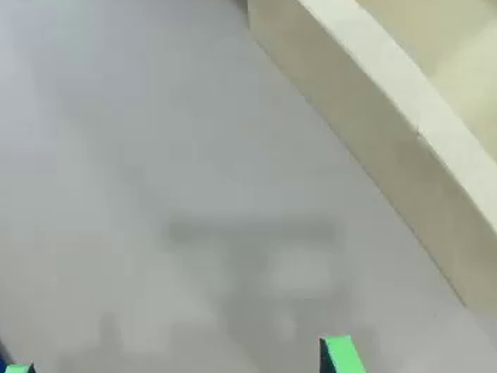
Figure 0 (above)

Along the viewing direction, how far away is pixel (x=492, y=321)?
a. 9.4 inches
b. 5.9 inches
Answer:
a
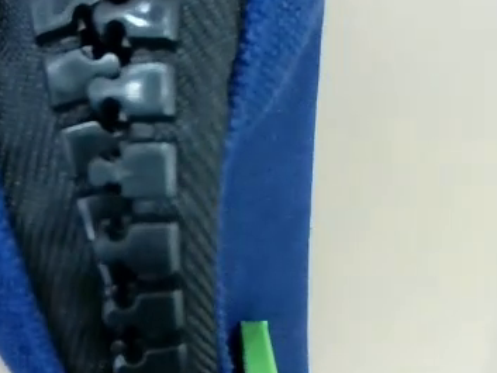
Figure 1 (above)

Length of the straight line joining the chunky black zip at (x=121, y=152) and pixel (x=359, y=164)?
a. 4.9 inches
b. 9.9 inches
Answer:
a
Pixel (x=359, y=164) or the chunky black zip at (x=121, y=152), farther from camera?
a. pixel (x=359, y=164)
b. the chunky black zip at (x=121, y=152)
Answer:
a
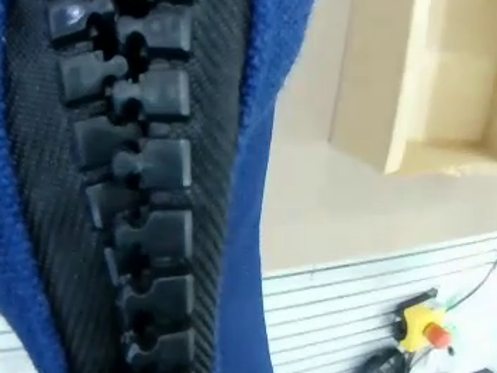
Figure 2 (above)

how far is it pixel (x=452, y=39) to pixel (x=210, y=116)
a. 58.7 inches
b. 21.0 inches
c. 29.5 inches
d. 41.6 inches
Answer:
b
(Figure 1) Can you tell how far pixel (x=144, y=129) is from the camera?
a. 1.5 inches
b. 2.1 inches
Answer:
b
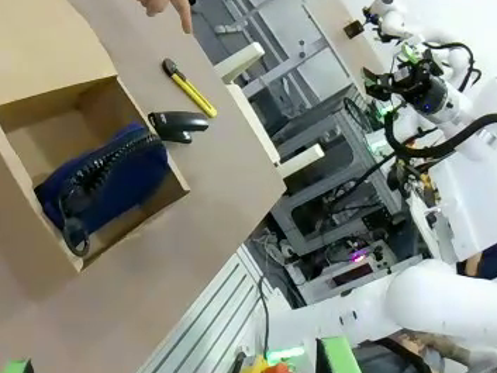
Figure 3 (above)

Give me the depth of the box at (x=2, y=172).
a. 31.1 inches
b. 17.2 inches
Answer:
b
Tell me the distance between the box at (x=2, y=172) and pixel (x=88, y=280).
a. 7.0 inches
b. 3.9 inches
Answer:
a
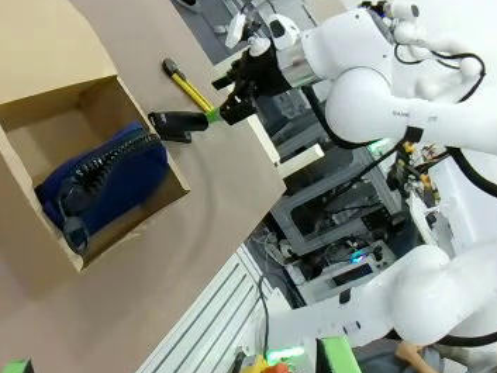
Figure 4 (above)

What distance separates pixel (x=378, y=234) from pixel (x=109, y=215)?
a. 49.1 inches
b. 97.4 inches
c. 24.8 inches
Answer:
b
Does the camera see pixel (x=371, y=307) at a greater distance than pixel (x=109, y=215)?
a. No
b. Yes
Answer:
b
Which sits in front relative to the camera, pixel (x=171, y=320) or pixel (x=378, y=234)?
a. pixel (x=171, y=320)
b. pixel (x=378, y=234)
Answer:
a
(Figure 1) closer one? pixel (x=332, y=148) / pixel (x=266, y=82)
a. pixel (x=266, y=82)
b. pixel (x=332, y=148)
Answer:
a
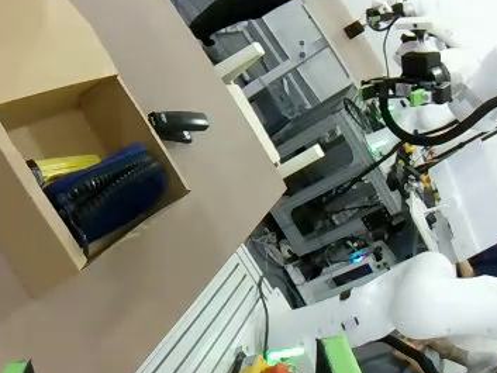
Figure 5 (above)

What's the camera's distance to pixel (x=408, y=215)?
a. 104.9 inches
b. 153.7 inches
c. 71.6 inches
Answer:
a
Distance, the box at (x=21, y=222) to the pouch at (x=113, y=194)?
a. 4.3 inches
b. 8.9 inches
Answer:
a
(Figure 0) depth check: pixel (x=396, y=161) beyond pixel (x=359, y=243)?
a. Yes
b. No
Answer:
b
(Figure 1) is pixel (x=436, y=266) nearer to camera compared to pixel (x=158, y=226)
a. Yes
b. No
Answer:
b
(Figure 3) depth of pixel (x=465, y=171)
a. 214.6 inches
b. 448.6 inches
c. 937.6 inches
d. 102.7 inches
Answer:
d
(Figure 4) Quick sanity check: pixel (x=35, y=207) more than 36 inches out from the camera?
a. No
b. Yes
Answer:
a
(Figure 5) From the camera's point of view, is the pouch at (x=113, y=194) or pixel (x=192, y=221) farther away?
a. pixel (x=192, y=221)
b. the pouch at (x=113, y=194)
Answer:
a
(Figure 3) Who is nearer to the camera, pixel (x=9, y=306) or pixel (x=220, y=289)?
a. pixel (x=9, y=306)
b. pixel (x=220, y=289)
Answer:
a
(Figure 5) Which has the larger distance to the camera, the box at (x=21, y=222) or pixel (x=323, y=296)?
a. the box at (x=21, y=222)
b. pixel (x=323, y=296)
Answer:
b
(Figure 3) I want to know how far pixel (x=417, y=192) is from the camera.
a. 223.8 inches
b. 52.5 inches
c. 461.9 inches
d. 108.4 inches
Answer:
d
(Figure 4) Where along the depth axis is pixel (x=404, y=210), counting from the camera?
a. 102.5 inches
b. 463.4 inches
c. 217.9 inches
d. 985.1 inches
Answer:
a
